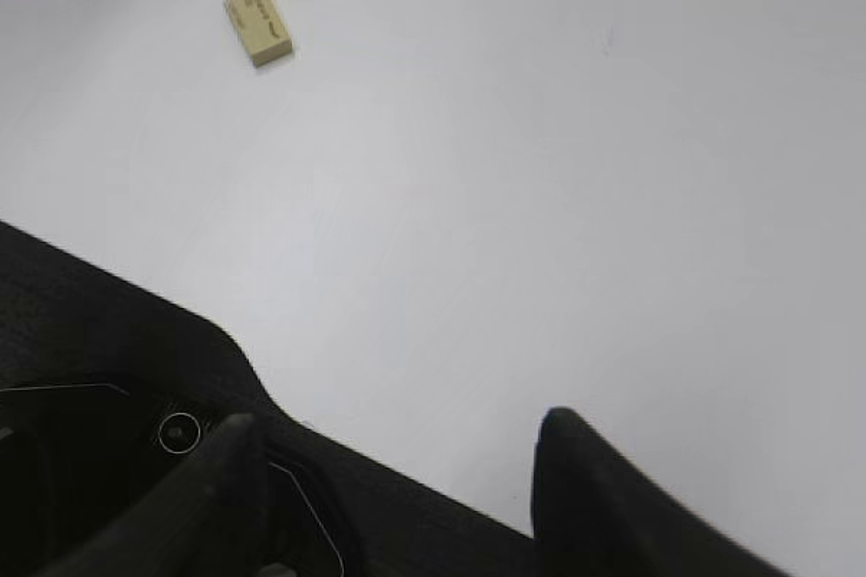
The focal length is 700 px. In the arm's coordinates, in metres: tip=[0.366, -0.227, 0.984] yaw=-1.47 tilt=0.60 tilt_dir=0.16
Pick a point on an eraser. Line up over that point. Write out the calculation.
Eraser: at (259, 28)
Going straight down, the gripper lands at: (411, 449)
Gap right in the image ≈ -0.071 m
Gap up in the image ≈ 0.197 m
Image right, in the arm's axes = (cos(yaw), sin(yaw)) = (cos(-1.47), sin(-1.47)) = (0.101, -0.995)
Image up, in the arm's axes = (-sin(yaw), cos(yaw)) = (0.995, 0.101)
Move = gap right * image right + gap up * image up = -0.071 * (0.101, -0.995) + 0.197 * (0.995, 0.101) = (0.189, 0.091) m
Target = tip + move = (0.366, -0.227) + (0.189, 0.091) = (0.555, -0.136) m
Length of the move = sqrt(0.189^2 + 0.091^2) = 0.210 m
Lined up before the move (within 0.02 m)? 0.210 >= 0.02, so no
